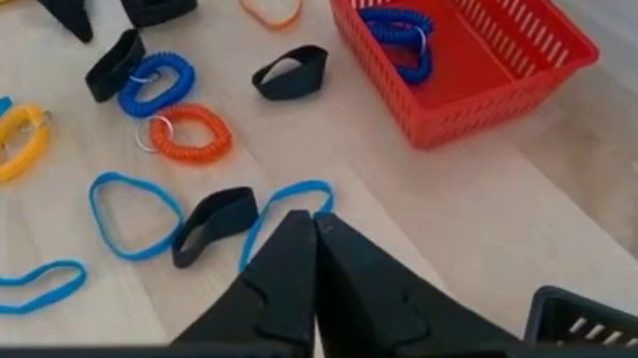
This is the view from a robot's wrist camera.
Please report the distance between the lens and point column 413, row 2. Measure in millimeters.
405 mm from the camera.
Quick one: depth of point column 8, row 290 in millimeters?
The camera is 290 mm from point column 8, row 290.
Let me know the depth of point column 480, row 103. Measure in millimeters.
About 296 mm from the camera.
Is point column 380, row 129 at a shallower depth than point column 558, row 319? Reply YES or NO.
NO.
